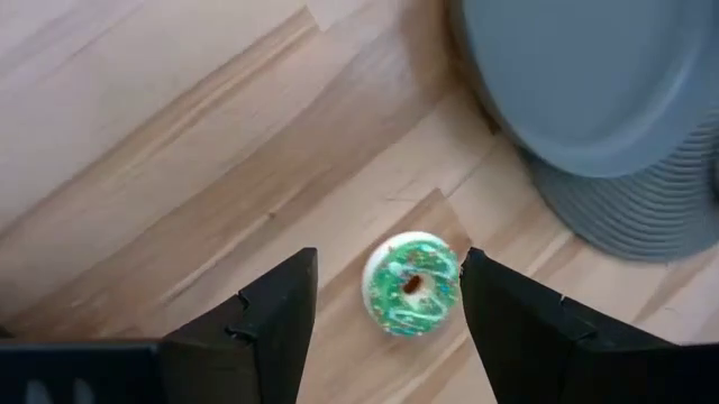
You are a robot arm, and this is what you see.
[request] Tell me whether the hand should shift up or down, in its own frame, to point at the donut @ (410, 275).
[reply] down
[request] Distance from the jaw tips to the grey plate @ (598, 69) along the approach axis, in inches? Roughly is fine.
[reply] 4
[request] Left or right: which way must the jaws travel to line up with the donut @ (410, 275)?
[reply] right
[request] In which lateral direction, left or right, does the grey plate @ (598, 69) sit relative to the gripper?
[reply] right
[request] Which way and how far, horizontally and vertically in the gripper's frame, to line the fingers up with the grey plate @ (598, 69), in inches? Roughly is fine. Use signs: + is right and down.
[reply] 4, -2
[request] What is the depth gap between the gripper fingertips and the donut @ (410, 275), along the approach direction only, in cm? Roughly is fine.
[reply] 4
